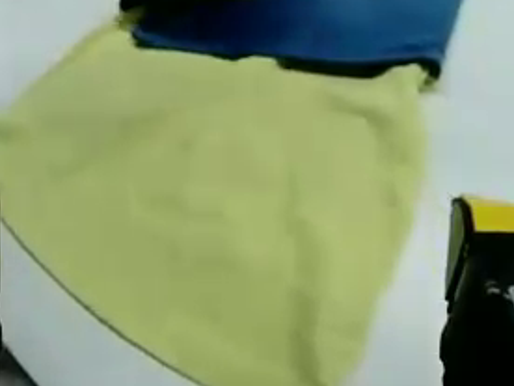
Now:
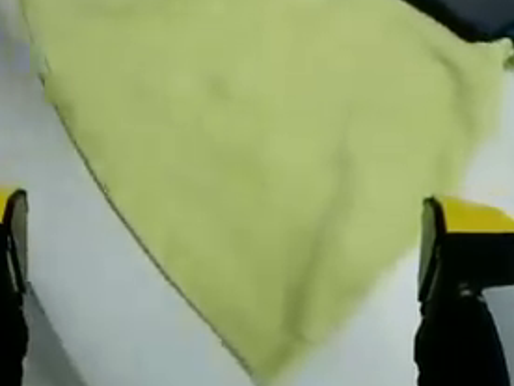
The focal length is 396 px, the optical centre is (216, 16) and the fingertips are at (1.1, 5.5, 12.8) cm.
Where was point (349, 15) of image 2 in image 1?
[265, 103]
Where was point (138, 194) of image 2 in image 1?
[141, 319]
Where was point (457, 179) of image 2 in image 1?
[410, 207]
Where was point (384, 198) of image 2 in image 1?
[350, 247]
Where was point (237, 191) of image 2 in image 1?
[219, 284]
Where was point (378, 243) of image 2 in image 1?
[362, 281]
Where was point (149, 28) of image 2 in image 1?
[98, 174]
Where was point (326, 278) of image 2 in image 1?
[325, 325]
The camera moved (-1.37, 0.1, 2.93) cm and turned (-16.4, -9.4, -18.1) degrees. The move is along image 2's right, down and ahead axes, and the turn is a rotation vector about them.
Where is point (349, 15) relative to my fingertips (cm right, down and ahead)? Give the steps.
Same point in image 1: (265, 103)
Lens distortion: too large to triangulate
Depth by eye: about 25.0 cm
Right of the camera: about 8.7 cm
Down from the camera: about 0.0 cm
From the fingertips = (right, down, depth) - fingertips = (8.7, 0.0, 25.0) - (1.1, 5.5, 12.8) = (7.6, -5.5, 12.2) cm
Is that point where the fingertips would close? no
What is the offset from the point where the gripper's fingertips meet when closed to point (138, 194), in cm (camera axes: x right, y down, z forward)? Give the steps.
Same point in image 1: (141, 319)
Lens distortion: too large to triangulate
Depth by eye: about 18.0 cm
Right of the camera: about -3.9 cm
Down from the camera: about 8.8 cm
From the fingertips = (right, down, depth) - fingertips = (-3.9, 8.8, 18.0) - (1.1, 5.5, 12.8) = (-5.0, 3.3, 5.2) cm
Is that point where the fingertips would close? no
